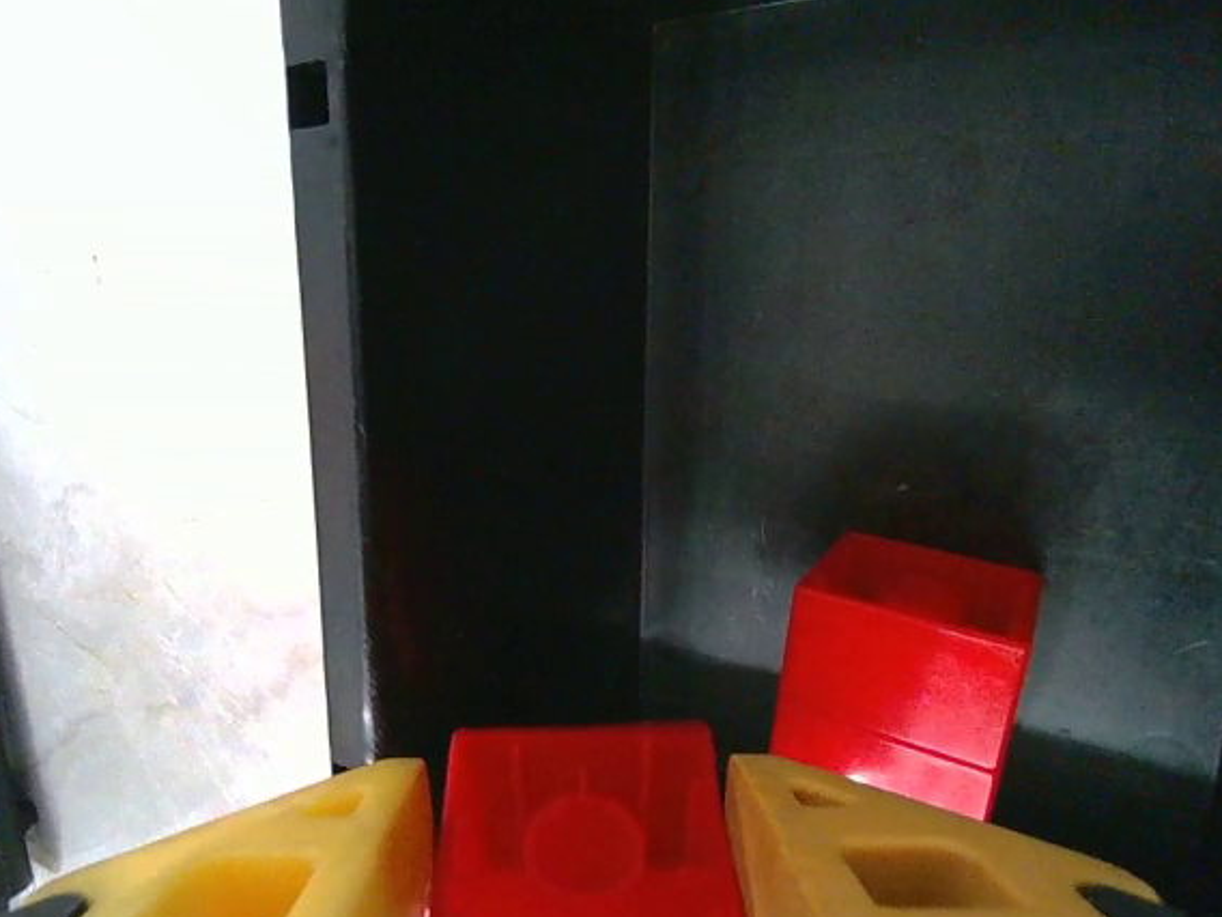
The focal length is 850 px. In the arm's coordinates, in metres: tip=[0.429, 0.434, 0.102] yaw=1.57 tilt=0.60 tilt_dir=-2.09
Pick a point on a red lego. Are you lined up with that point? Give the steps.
Red lego: at (584, 905)
Spot straight below the gripper: (573, 803)
Gap right in the picture ≈ 0.009 m
Gap up in the picture ≈ -0.002 m
Picture right, in the arm's axes = (cos(yaw), sin(yaw)) = (cos(1.57), sin(1.57)) = (0.001, 1.000)
Picture up, in the arm's axes = (-sin(yaw), cos(yaw)) = (-1.000, 0.001)
Move = gap right * picture right + gap up * picture up = 0.009 * (0.001, 1.000) + (-0.002) * (-1.000, 0.001) = (0.002, 0.009) m
New position = tip + move = (0.429, 0.434) + (0.002, 0.009) = (0.431, 0.443) m
Length of the move = sqrt(0.002^2 + 0.009^2) = 0.009 m
Lined up (within 0.02 m)? 0.009 < 0.02, so yes
